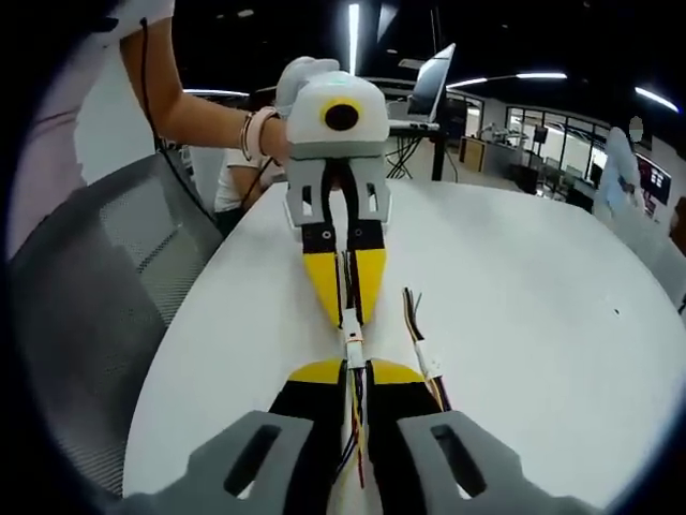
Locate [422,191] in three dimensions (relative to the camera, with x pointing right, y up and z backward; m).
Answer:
(0.166, 0.159, -0.481)

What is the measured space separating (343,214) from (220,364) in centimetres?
29.3

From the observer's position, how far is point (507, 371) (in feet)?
0.45

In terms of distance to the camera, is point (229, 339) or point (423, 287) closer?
point (229, 339)

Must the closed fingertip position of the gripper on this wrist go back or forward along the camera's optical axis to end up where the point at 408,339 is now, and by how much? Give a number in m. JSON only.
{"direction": "forward", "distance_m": 0.047}

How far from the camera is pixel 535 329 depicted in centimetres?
16.6

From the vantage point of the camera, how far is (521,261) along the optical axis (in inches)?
10.27

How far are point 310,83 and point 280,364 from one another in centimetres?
20.8

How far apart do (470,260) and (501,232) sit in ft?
0.45

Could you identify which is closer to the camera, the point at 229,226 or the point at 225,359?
the point at 225,359

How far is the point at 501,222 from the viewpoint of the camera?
0.36 metres

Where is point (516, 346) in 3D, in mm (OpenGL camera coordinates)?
(152, -78, -155)

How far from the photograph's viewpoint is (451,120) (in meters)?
4.25

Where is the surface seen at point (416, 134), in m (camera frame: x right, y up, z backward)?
(0.168, 0.322, -0.494)

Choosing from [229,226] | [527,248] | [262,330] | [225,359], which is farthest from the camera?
[229,226]

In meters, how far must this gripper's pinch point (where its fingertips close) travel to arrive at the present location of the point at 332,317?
0.03

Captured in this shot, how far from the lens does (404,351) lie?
0.17 metres

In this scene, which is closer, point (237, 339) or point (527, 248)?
point (237, 339)

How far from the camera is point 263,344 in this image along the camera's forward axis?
16.9cm

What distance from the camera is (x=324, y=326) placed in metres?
0.19

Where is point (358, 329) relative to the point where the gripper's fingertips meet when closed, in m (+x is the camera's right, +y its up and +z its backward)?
(-0.006, 0.013, -0.009)

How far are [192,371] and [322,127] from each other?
0.22 metres

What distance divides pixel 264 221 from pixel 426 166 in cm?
358.5

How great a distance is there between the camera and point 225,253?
11.02 inches

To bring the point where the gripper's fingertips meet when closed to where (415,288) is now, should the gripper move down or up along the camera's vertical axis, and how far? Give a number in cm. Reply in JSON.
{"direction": "up", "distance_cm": 2.8}

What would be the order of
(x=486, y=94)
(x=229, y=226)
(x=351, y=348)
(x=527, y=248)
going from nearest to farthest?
(x=351, y=348) < (x=527, y=248) < (x=229, y=226) < (x=486, y=94)

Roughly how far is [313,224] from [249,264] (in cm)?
15.1
